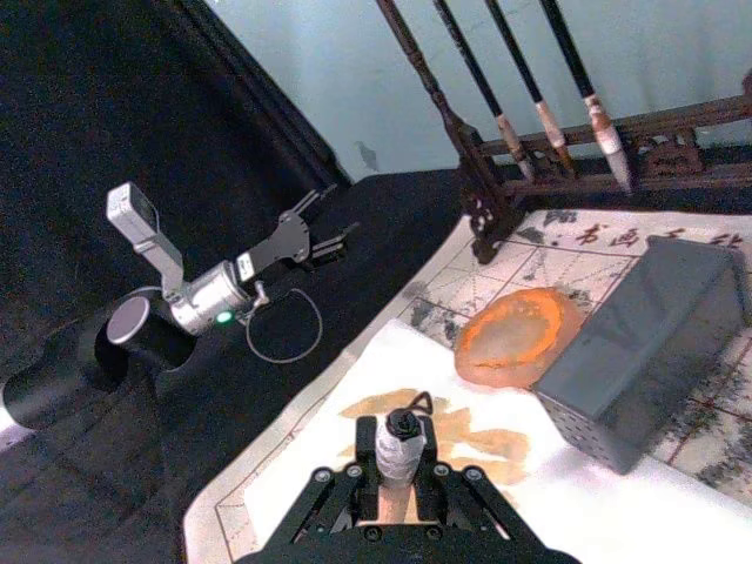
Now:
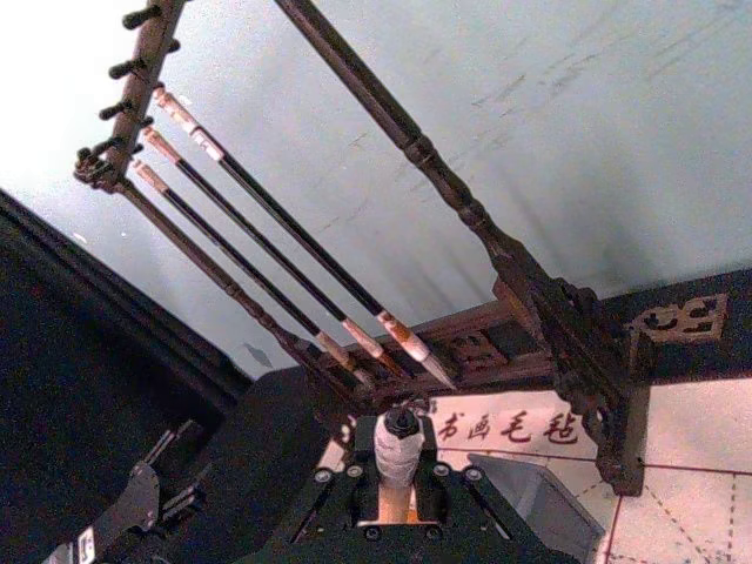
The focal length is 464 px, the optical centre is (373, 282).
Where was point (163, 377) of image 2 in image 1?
[274, 160]
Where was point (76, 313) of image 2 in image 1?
[203, 79]
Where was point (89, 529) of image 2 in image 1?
[246, 253]
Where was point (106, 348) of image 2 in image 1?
[227, 120]
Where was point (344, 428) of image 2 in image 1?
[481, 219]
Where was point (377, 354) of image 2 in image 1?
[559, 144]
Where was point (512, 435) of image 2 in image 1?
hidden
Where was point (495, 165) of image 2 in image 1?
out of view
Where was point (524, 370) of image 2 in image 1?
[716, 180]
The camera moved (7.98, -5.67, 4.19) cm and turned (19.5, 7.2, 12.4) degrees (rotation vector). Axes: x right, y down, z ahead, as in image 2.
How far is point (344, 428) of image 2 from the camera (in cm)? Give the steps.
Same point in image 1: (481, 219)
Lens distortion: small
With the camera's turn undone = (481, 219) rotated by (-19.5, -7.2, -12.4) degrees = (423, 362)
Parallax in x = 423 - 344 = 79 px
Pixels from centre = 423 - 373 = 50 px
Depth = (focal length × move right - pixels from centre × move ahead) / parallax = (464 × 7.98 - 50 × 4.19) / 79 = (3702.72 - 209.5) / 79 = 3493.22 / 79 = 44.2 cm
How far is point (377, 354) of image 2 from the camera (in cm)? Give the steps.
Same point in image 1: (559, 144)
Lens distortion: small
With the camera's turn undone = (559, 144) rotated by (-19.5, -7.2, -12.4) degrees = (472, 280)
Parallax in x = 472 - 377 = 95 px
Pixels from centre = 472 - 373 = 99 px
Depth = (focal length × move right - pixels from centre × move ahead) / parallax = (464 × 7.98 - 99 × 4.19) / 95 = (3702.72 - 414.81) / 95 = 3287.91 / 95 = 34.6 cm
